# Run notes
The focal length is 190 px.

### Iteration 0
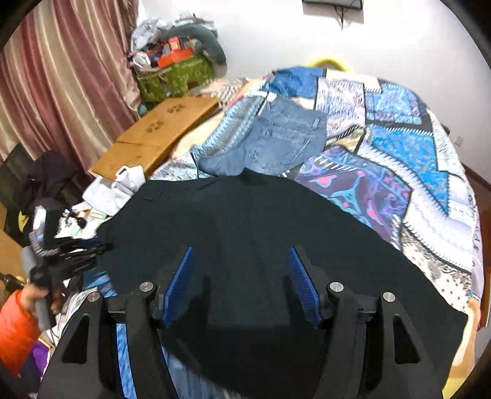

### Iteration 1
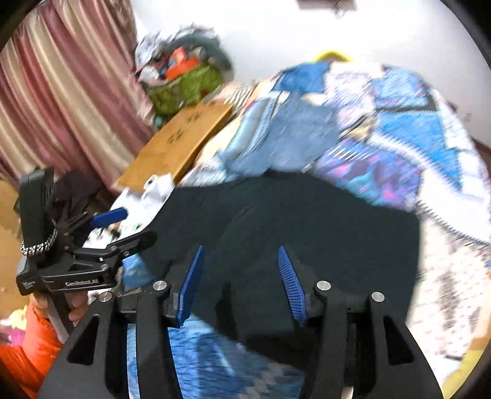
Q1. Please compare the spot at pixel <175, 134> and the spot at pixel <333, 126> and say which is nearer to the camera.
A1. That's the spot at pixel <333, 126>.

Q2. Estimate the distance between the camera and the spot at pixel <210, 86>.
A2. Estimated at 1373 mm.

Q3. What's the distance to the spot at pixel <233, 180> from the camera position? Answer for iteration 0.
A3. Close to 293 mm.

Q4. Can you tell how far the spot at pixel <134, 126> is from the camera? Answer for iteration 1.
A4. 1371 mm, roughly.

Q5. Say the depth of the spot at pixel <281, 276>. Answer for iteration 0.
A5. Around 155 mm.

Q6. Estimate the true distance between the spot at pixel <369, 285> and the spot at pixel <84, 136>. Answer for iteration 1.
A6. About 1692 mm apart.

